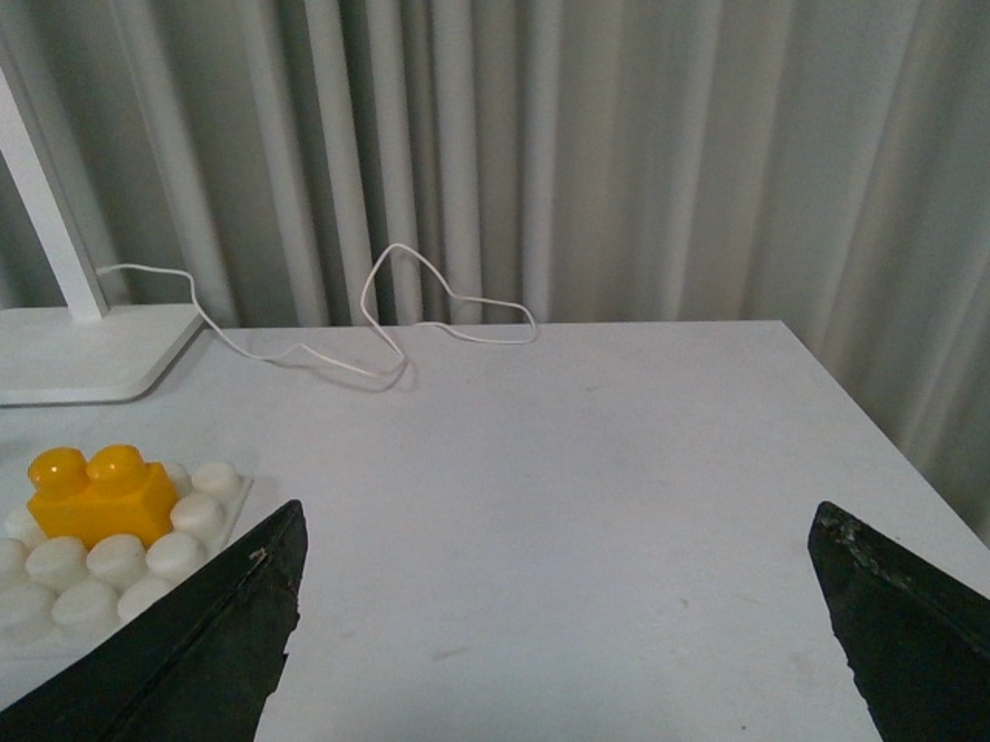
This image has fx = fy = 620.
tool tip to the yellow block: 0.311 meters
